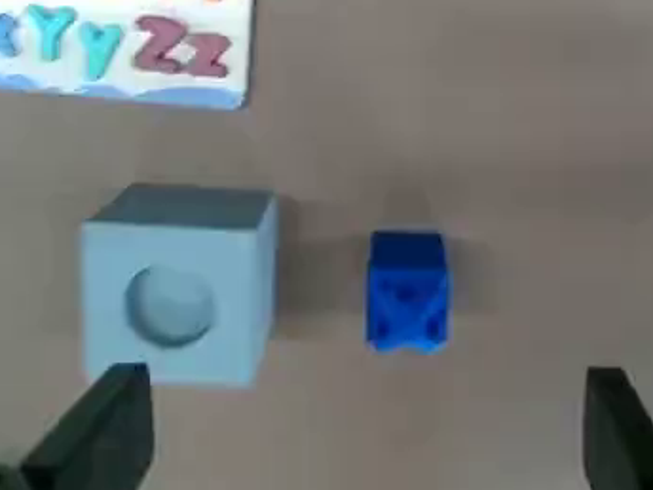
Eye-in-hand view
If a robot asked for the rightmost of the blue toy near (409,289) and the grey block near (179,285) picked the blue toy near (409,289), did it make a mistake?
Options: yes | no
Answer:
no
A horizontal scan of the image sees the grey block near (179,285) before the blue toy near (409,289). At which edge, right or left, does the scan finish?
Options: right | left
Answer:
right
